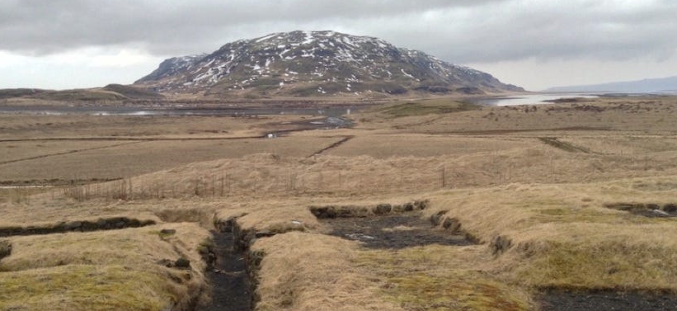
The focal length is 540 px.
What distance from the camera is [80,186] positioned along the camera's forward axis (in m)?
49.5

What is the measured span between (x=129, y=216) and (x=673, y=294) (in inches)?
1210

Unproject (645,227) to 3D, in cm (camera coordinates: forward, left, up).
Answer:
(2328, -1287, -302)

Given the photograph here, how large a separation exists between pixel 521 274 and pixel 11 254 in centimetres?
2238

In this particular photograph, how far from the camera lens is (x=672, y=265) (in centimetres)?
1980

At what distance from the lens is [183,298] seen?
66.4ft

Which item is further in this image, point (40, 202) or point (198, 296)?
point (40, 202)

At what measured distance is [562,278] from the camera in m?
19.9

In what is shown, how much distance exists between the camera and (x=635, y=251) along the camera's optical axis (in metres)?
20.7

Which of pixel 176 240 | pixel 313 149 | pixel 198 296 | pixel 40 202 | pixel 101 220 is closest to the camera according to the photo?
pixel 198 296

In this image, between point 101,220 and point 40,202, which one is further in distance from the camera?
point 40,202

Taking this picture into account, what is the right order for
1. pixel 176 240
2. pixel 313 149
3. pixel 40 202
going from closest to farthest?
pixel 176 240 < pixel 40 202 < pixel 313 149

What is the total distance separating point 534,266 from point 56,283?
17.3 m

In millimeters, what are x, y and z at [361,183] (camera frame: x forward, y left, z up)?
(50335, -2123, -2610)

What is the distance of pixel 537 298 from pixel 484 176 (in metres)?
32.6

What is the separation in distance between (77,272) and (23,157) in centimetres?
6124

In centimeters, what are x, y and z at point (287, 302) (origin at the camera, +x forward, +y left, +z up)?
(1883, 179, -513)

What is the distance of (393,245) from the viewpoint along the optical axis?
28.6 metres

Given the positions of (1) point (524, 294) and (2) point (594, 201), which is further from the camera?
(2) point (594, 201)

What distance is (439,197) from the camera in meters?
40.6

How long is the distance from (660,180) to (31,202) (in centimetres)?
4821

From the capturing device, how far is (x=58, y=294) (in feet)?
55.7

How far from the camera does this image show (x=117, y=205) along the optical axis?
140 ft
